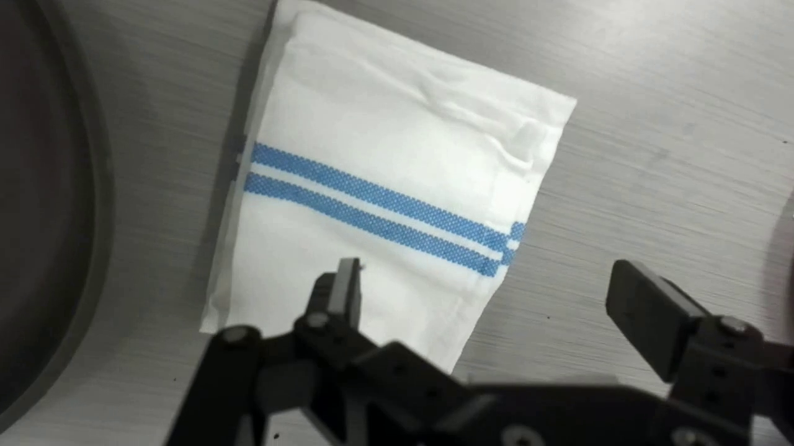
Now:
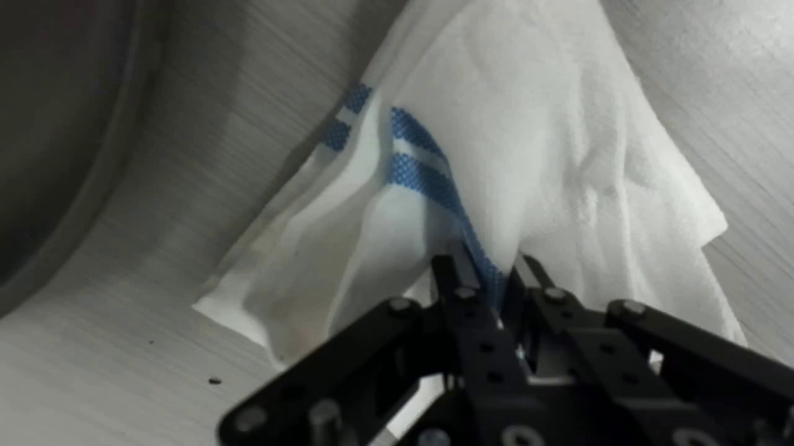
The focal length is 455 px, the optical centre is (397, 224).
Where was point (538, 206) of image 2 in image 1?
[383, 169]
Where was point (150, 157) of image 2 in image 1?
[123, 241]
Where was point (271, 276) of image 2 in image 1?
[236, 289]
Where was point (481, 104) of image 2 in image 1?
[315, 121]
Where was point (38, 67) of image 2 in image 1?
[30, 211]
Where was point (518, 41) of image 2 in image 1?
[320, 76]
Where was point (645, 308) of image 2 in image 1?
on the gripper
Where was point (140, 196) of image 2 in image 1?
[126, 271]
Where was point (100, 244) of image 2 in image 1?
[111, 318]
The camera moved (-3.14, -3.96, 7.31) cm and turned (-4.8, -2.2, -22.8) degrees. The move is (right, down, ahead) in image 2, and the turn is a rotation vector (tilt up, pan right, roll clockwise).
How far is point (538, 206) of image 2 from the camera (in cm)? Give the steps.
In image 1: (383, 169)
Lens distortion: small
Corrected for the turn = (383, 169) rotated by (4.8, 2.2, 22.8) degrees = (430, 133)
Shift in x = 430 - 538 = -108 px
Pixels from centre = 430 - 397 = 33 px
Depth = (focal length * move right - pixels from centre * move ahead) / shift = (455 * (-3.14) - 33 * 7.31) / (-108) = (-1428.7 - 241.23) / (-108) = -1669.93 / (-108) = 15.5 cm
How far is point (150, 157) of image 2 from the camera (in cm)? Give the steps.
In image 1: (123, 241)
Lens distortion: small
Corrected for the turn = (123, 241) rotated by (4.8, 2.2, 22.8) degrees = (165, 101)
Shift in y = 101 - 157 = -56 px
Pixels from centre = 101 - 224 = -123 px
Depth = (focal length * move down - pixels from centre * move ahead) / shift = (455 * (-3.96) - (-123) * 7.31) / (-56) = (-1801.8 - (-899.13)) / (-56) = -902.67 / (-56) = 16.1 cm
